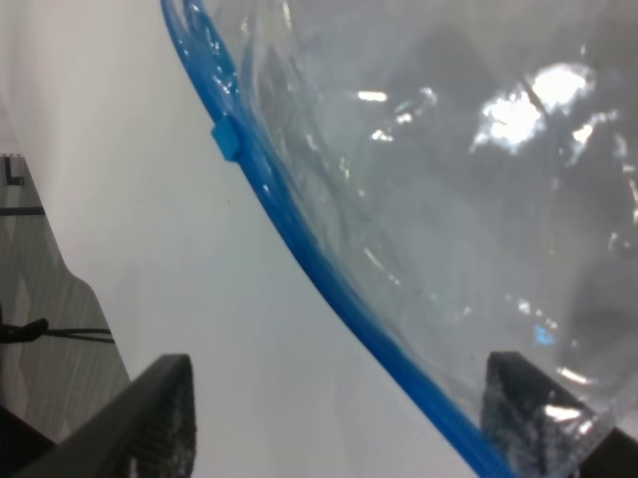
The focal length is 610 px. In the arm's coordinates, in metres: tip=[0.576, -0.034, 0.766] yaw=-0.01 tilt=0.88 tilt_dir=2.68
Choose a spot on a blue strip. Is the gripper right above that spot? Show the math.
Blue strip: at (328, 289)
Spot straight below the gripper: (492, 344)
Gap right in the image ≈ -0.067 m
Gap up in the image ≈ 0.007 m
Image right, in the arm's axes = (cos(yaw), sin(yaw)) = (cos(-0.01), sin(-0.01)) = (1.000, -0.010)
Image up, in the arm's axes = (-sin(yaw), cos(yaw)) = (0.010, 1.000)
Move = gap right × image right + gap up × image up = -0.067 × (1.000, -0.010) + 0.007 × (0.010, 1.000) = (-0.067, 0.008) m
Target = tip + move = (0.576, -0.034) + (-0.067, 0.008) = (0.509, -0.026) m
Distance to move = √((-0.067)² + 0.008²) = 0.067 m
Lined up (within 0.02 m)? 0.067 ≥ 0.02, so no
